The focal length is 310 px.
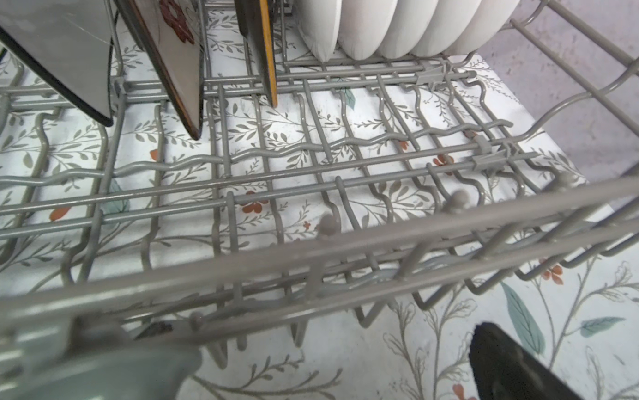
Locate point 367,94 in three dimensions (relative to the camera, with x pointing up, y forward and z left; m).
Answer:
(0.075, 0.227, -0.037)

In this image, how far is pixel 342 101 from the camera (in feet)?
0.704

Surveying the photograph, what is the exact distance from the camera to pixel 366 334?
0.472ft

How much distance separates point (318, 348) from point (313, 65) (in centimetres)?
18.6

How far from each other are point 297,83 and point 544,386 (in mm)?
205

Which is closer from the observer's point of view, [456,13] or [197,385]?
[197,385]

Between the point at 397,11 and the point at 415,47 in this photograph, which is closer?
the point at 397,11

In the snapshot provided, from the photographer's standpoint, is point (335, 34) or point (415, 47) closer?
point (335, 34)

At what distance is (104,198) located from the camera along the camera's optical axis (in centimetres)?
15.8

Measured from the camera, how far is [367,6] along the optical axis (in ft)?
0.539

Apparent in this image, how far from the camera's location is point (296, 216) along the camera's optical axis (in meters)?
0.166

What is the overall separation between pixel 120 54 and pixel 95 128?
0.066 m

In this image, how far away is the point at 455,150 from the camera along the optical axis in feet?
0.672

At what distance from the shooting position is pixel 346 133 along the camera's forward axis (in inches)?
8.04

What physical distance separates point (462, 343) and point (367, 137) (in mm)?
120

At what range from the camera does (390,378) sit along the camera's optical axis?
0.137 meters

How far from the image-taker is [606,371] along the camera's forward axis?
149 millimetres

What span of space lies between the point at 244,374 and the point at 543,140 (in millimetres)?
245

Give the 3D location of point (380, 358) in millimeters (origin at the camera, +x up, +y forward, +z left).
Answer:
(-62, 140, -26)

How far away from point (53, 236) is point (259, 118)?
0.118m

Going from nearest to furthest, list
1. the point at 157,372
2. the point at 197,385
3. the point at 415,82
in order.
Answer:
the point at 157,372 < the point at 197,385 < the point at 415,82

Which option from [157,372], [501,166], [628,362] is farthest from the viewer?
[501,166]

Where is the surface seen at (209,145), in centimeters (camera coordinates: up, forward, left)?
(3.2, 18.6, 6.6)
